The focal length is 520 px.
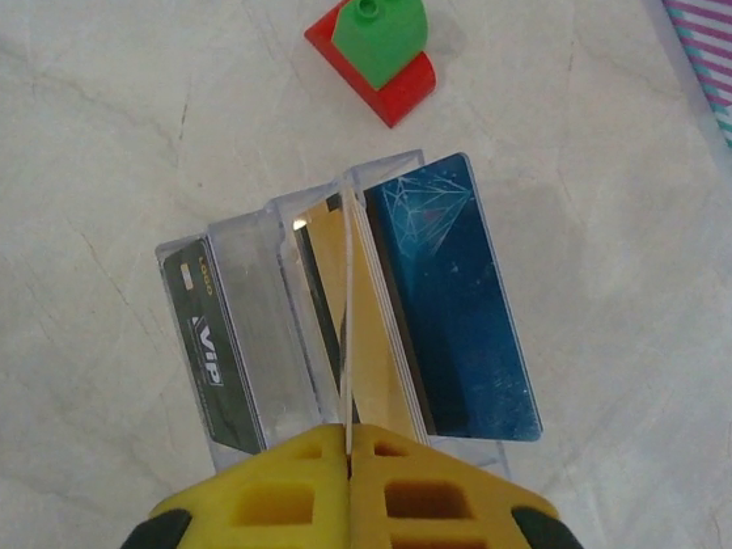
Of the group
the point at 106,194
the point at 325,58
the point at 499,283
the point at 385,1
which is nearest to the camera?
the point at 499,283

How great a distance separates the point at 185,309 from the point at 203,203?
0.05 metres

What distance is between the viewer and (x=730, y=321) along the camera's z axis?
29.6 centimetres

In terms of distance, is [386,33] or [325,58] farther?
[325,58]

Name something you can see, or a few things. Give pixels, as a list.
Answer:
- clear compartment box (256, 300)

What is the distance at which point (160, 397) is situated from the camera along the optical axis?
23.4 cm

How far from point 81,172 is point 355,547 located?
0.753 feet

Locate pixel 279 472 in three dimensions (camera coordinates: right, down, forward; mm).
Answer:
(-12, 28, 74)

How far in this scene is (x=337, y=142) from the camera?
9.97 inches

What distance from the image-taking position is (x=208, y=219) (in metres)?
0.24

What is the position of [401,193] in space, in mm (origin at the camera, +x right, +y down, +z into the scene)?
(11, -25, 160)

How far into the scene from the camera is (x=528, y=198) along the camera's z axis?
273mm

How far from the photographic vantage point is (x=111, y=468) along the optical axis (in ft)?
0.75

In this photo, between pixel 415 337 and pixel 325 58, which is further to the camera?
pixel 325 58

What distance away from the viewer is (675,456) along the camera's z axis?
0.29m

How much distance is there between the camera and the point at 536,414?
148 millimetres

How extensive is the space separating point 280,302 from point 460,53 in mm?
166

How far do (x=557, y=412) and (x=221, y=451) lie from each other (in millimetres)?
170
